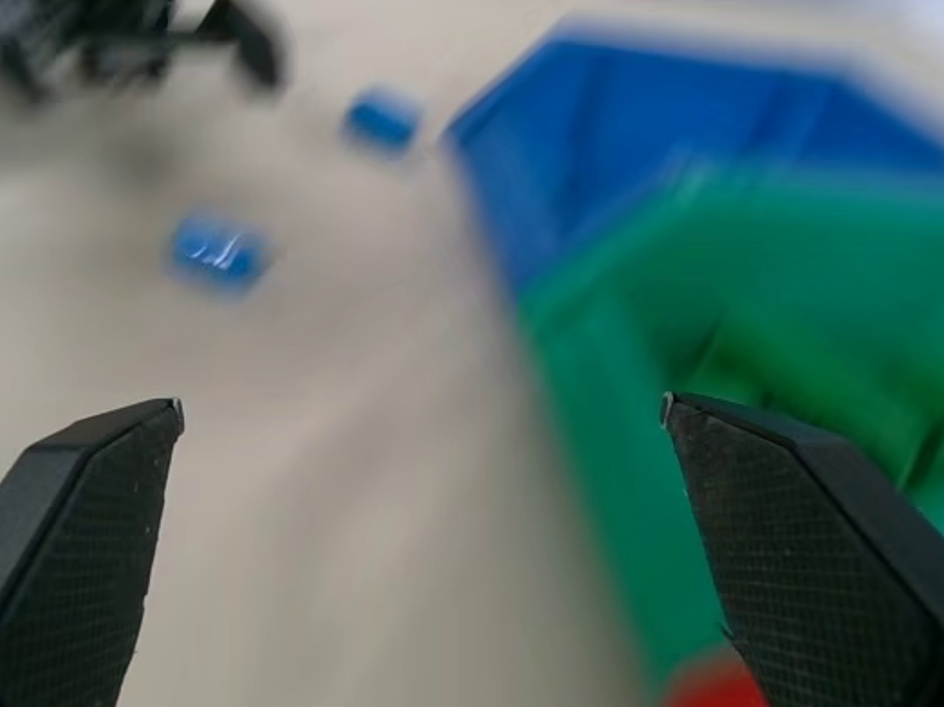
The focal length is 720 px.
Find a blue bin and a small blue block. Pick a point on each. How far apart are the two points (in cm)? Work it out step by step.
Blue bin: pixel (596, 118), depth ≈ 31.4 cm
Small blue block: pixel (385, 118), depth ≈ 35.3 cm
Gap in the image plane ≈ 9.4 cm
Depth gap = 35.3 - 31.4 = 3.9 cm
Distance = √(gap in the image plane² + depth gap²) = √(9.4² + 3.9²) = 10.2 cm
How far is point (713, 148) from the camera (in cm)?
33.0
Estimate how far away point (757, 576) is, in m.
0.079
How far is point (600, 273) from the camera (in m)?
0.211
